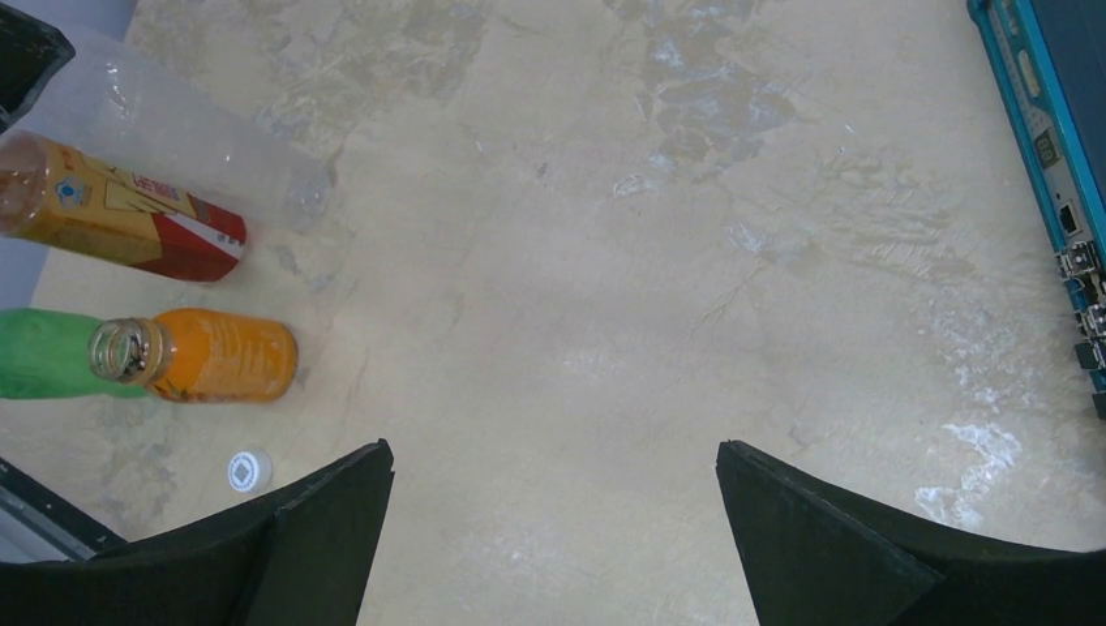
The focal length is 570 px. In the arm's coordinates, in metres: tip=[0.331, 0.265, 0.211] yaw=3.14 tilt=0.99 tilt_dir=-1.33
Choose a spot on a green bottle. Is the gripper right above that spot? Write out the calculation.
Green bottle: at (43, 335)
Going straight down, the gripper lands at: (671, 449)
Error right in the picture ≈ -0.393 m
Error up in the picture ≈ 0.076 m
Picture right, in the arm's axes = (cos(yaw), sin(yaw)) = (cos(3.14), sin(3.14)) = (-1.000, 0.002)
Picture up, in the arm's axes = (-sin(yaw), cos(yaw)) = (-0.002, -1.000)
Move = error right · picture right + error up · picture up = -0.393 · (-1.000, 0.002) + 0.076 · (-0.002, -1.000) = (0.393, -0.077) m
Target = tip + move = (0.331, 0.265) + (0.393, -0.077) = (0.724, 0.188) m
Length of the move = √(0.393² + (-0.077)²) = 0.400 m
Lined up (within 0.02 m)? 0.400 ≥ 0.02, so no
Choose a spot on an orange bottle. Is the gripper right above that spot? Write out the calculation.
Orange bottle: at (201, 355)
Going straight down, the gripper lands at: (671, 449)
Error right in the picture ≈ -0.274 m
Error up in the picture ≈ 0.060 m
Picture right, in the arm's axes = (cos(yaw), sin(yaw)) = (cos(3.14), sin(3.14)) = (-1.000, 0.002)
Picture up, in the arm's axes = (-sin(yaw), cos(yaw)) = (-0.002, -1.000)
Move = error right · picture right + error up · picture up = -0.274 · (-1.000, 0.002) + 0.060 · (-0.002, -1.000) = (0.274, -0.061) m
Target = tip + move = (0.331, 0.265) + (0.274, -0.061) = (0.605, 0.204) m
Length of the move = √(0.274² + (-0.061)²) = 0.281 m
Lined up (within 0.02 m)? 0.281 ≥ 0.02, so no
